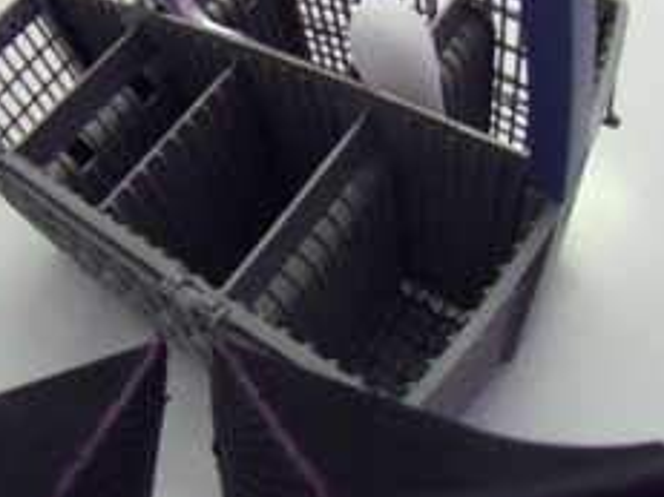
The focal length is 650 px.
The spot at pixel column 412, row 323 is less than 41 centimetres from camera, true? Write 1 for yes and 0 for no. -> 1
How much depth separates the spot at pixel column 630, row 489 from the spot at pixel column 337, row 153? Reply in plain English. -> Relative to the spot at pixel column 630, row 489, the spot at pixel column 337, row 153 is further back by 13.7 centimetres.
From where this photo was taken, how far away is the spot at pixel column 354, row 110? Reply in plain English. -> In this image, the depth of the spot at pixel column 354, row 110 is roughly 19.1 centimetres.
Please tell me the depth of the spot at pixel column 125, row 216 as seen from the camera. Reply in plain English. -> In this image, the depth of the spot at pixel column 125, row 216 is roughly 19.2 centimetres.
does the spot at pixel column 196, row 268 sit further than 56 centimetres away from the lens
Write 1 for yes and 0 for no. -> 0
